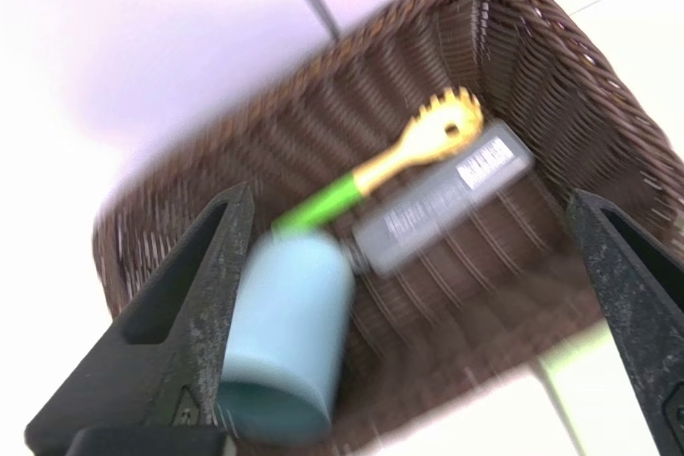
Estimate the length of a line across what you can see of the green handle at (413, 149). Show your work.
True size ≈ 14.4 cm
Edge pixels: (317, 226), (477, 99)
Size in the image = sqrt((477 - 317)^2 + (226 - 99)^2) = 204 px
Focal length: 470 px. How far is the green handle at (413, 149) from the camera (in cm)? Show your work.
Distance = focal length * true size / size in the image = 470 * 14.4 / 204 = 33.2 cm
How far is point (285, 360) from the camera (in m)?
0.227
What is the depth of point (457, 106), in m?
0.320
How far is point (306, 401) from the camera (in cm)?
26.9
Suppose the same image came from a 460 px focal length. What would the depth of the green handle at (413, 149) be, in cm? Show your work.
Distance = focal length * true size / size in the image = 460 * 14.4 / 204 = 32.5 cm
